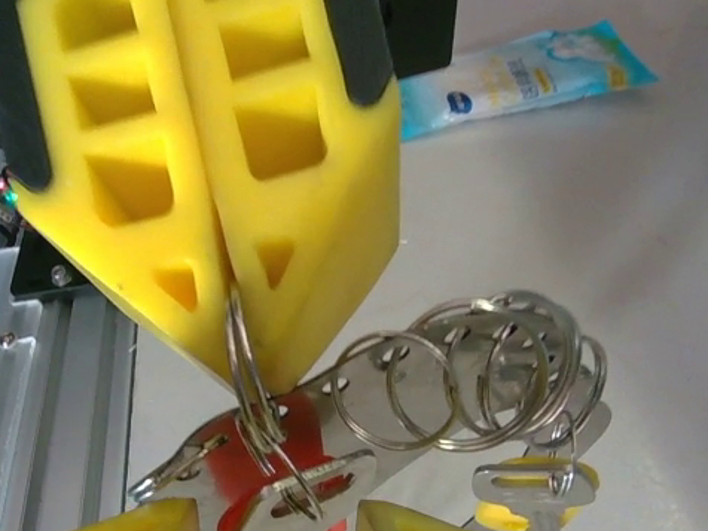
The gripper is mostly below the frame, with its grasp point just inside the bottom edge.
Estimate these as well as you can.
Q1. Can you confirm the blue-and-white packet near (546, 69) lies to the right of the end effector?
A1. Yes

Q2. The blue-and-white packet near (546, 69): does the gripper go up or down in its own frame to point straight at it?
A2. Move the gripper up.

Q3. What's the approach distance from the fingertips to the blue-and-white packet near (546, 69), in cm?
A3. Roughly 37.6 cm ahead of the tips.

